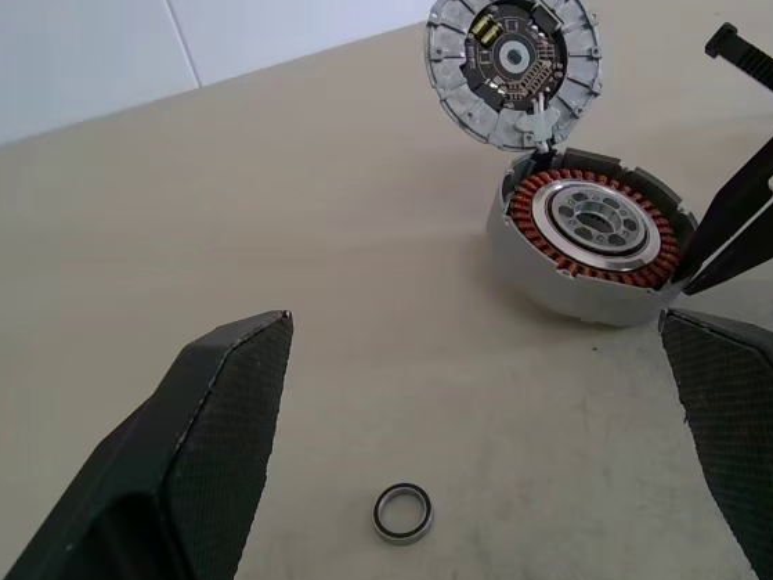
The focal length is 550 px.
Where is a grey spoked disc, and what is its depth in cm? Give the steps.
Location: (512, 42)
Edge pixels: (426, 53), (600, 53)
Size in the image = 600 - 426 = 174 px
Actual size: about 7.7 cm
Distance from the camera = focal length * actual size / size in the image = 550 * 7.7 / 174 = 24.3 cm
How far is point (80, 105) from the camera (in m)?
0.512
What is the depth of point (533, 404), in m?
0.206
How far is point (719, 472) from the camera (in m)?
0.083
